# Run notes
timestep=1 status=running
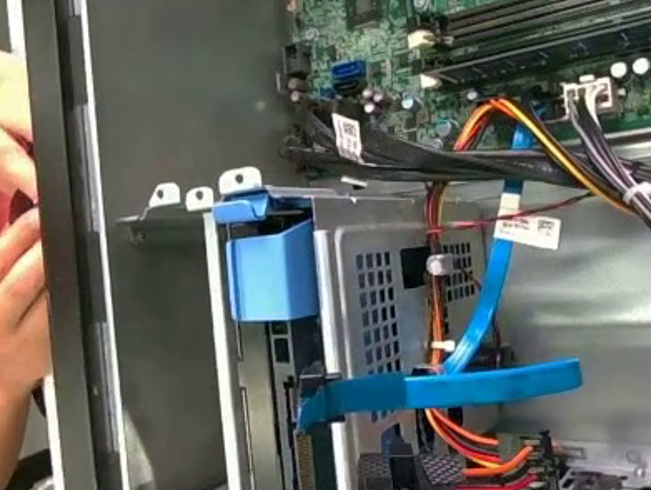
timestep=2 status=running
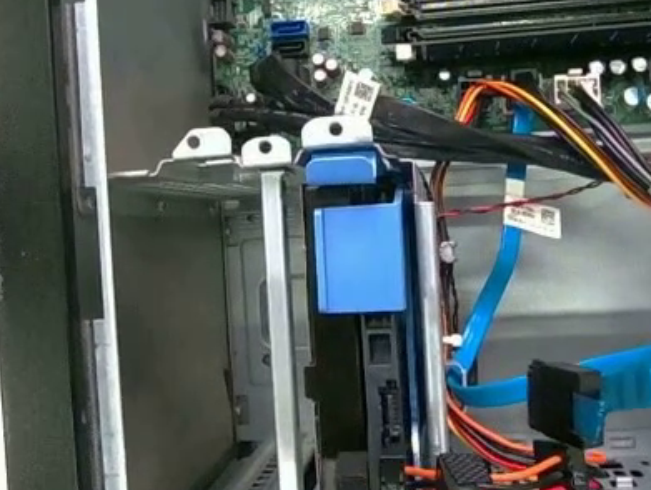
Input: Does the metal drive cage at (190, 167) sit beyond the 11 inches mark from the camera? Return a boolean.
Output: False
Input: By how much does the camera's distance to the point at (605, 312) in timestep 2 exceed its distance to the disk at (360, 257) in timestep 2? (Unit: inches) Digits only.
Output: 5.6
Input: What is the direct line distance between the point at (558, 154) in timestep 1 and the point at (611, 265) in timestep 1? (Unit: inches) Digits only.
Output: 3.4
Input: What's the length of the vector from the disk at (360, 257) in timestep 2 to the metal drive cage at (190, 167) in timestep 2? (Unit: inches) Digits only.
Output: 2.0
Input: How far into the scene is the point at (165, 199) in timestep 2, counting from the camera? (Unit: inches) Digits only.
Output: 9.9
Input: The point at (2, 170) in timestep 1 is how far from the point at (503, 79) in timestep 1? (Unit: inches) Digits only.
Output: 13.0
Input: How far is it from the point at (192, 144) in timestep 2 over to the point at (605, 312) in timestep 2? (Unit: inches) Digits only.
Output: 8.7
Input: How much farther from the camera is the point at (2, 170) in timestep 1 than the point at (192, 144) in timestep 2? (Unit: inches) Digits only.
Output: 10.9
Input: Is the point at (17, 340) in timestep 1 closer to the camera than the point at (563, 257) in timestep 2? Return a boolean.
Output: False
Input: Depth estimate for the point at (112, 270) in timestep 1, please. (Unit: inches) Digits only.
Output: 9.3
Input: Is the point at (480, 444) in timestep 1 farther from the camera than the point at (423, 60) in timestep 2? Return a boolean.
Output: False
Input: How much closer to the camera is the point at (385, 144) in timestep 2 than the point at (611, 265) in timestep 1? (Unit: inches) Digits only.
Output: 2.2
